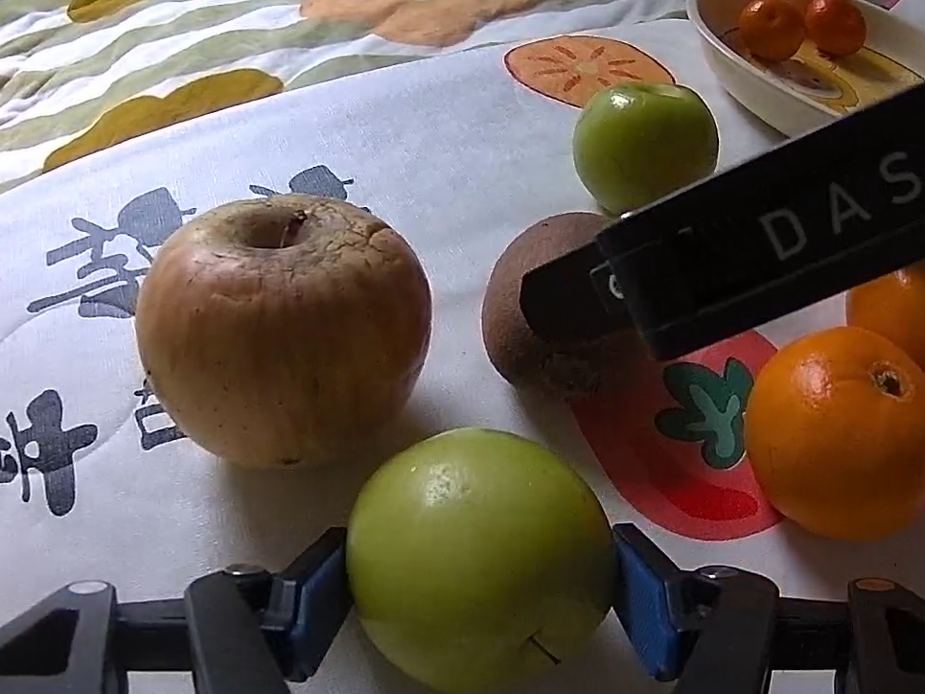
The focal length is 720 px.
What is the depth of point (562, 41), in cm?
35.8
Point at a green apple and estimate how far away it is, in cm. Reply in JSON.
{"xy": [481, 566], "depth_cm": 11.7}
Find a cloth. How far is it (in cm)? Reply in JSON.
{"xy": [7, 345], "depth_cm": 21.3}
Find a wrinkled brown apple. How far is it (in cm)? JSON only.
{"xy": [284, 315], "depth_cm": 14.4}
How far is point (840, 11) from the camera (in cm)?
34.3
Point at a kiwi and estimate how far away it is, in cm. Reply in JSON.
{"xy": [571, 371], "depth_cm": 18.9}
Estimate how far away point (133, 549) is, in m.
0.17
